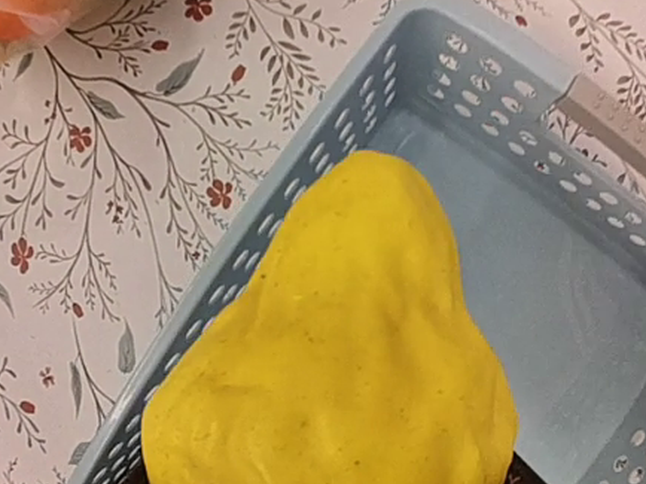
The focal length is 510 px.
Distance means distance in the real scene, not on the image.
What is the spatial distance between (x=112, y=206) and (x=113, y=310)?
0.177ft

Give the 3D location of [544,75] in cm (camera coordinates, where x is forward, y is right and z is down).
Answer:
(15.3, 7.4, -5.5)

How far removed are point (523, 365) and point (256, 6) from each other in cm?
22.7

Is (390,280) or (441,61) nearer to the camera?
(390,280)

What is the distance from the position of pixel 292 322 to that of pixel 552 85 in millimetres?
131

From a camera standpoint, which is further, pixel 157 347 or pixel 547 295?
pixel 547 295

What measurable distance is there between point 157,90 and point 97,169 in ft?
0.172

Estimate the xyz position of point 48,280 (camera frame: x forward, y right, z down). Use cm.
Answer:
(24.9, -14.9, 2.2)

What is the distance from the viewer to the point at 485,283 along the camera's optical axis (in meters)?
0.230

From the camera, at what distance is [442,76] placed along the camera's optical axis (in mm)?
200

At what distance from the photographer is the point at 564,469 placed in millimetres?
222

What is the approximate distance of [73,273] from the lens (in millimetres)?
248

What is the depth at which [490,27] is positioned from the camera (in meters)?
0.155

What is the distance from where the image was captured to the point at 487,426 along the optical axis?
0.073 m

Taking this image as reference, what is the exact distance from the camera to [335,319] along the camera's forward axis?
0.074 m

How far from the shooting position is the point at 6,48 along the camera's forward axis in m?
0.187

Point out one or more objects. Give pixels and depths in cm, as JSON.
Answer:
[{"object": "light-blue slotted basket", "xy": [618, 148], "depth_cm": 15.6}]

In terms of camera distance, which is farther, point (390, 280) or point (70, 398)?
point (70, 398)
